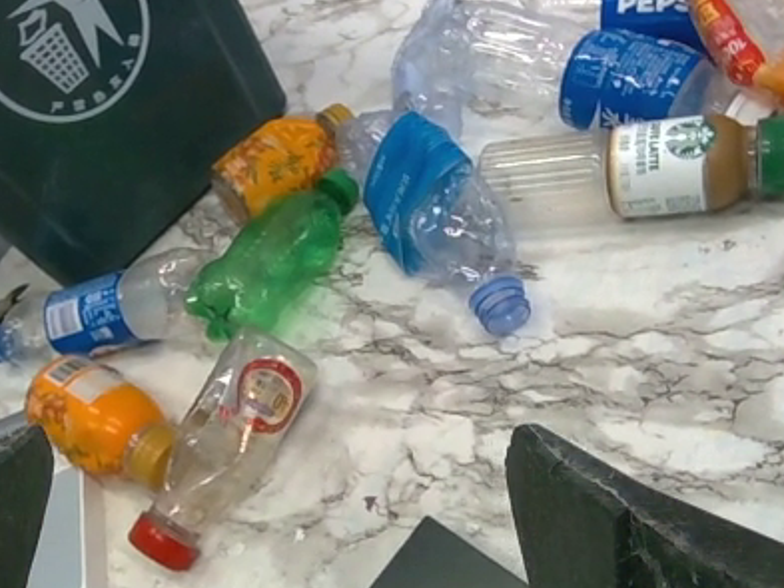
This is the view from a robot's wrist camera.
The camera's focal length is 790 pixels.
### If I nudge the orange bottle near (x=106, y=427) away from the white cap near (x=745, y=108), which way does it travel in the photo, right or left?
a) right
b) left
b

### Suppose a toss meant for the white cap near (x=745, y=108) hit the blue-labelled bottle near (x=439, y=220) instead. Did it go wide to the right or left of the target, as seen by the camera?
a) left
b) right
a

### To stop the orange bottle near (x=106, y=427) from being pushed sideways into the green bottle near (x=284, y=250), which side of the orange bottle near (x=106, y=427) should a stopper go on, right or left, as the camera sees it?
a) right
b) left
a

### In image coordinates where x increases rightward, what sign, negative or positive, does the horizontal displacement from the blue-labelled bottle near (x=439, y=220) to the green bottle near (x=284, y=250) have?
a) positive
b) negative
b

